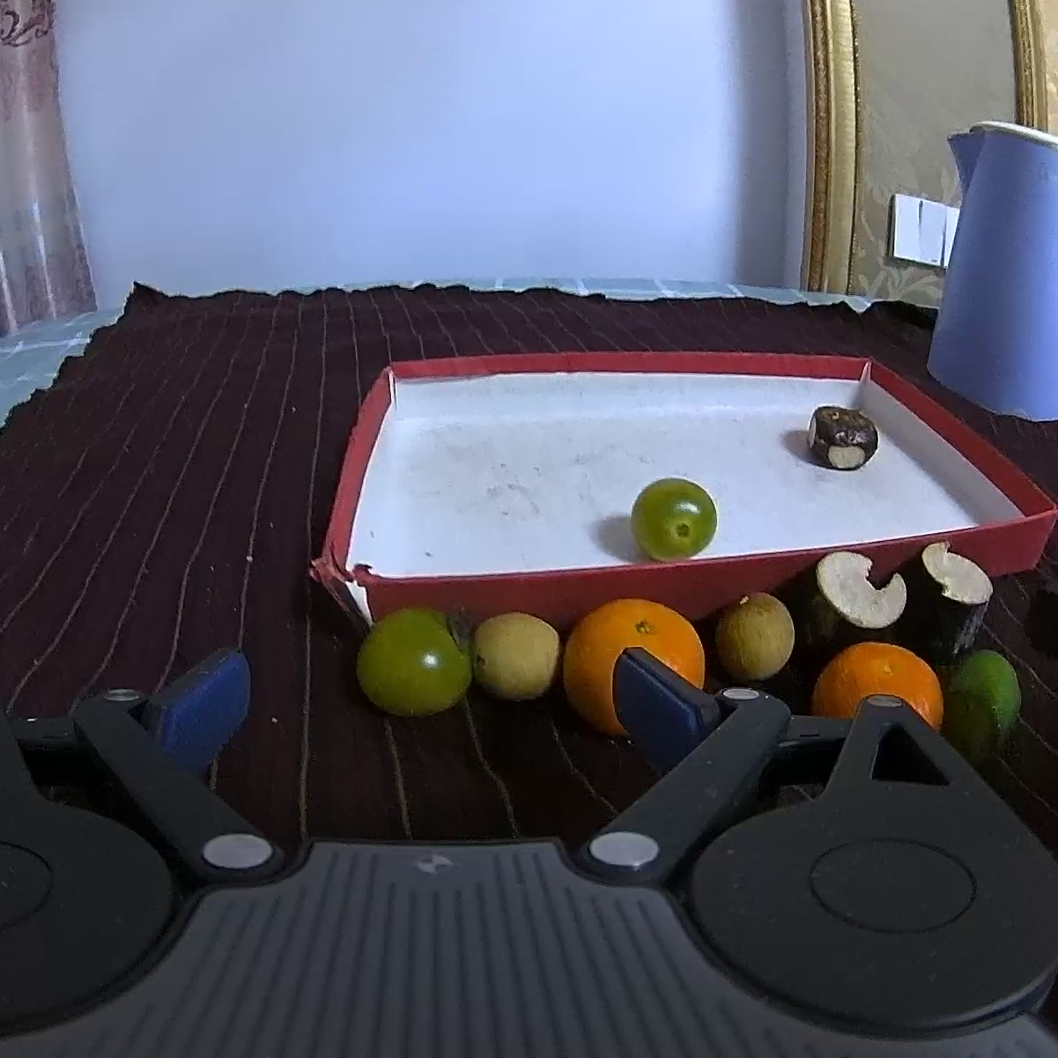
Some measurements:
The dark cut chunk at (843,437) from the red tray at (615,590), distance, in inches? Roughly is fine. 7 inches.
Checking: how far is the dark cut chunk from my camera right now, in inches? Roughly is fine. 12 inches.
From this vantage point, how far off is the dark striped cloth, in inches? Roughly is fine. 13 inches.
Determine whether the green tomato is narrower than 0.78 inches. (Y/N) N.
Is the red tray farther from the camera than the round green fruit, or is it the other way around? The round green fruit.
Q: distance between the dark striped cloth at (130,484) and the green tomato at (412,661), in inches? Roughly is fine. 9 inches.
